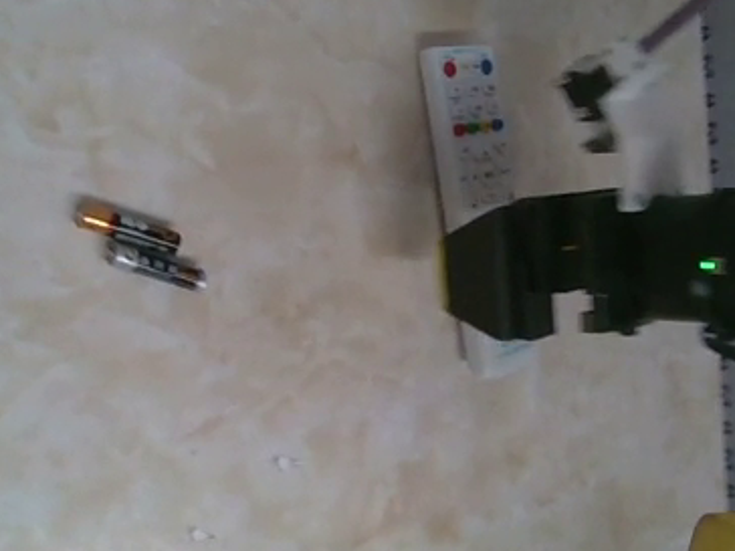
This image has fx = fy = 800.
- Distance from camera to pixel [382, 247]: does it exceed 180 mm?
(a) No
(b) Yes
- b
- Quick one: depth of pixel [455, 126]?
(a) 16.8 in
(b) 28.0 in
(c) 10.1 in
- a
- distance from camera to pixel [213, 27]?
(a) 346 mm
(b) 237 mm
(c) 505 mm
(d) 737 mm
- a
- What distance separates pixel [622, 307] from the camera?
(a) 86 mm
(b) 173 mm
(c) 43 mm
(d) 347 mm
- d
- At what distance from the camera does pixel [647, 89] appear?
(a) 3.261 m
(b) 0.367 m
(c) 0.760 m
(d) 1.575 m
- b
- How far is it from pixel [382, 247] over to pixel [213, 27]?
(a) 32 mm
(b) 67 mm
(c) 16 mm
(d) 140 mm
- d
